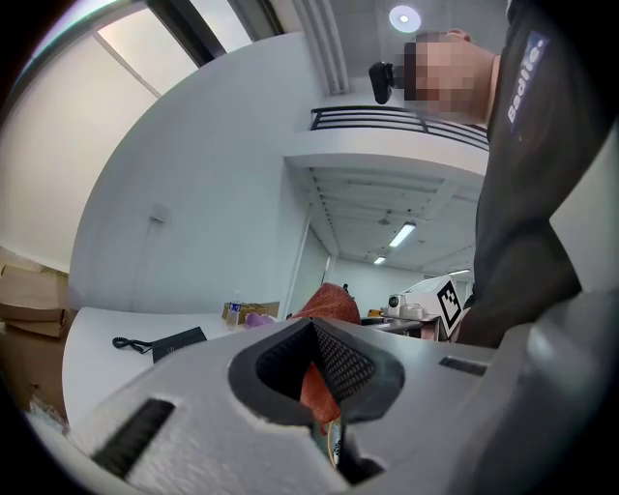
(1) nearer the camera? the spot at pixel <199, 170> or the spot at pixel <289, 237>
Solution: The spot at pixel <199, 170> is in front.
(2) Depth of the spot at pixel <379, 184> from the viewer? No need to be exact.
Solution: Close to 1.8m.
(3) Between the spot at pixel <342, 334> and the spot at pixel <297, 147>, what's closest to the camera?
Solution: The spot at pixel <342, 334> is nearer.
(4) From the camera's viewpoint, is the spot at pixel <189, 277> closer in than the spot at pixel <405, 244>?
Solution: yes
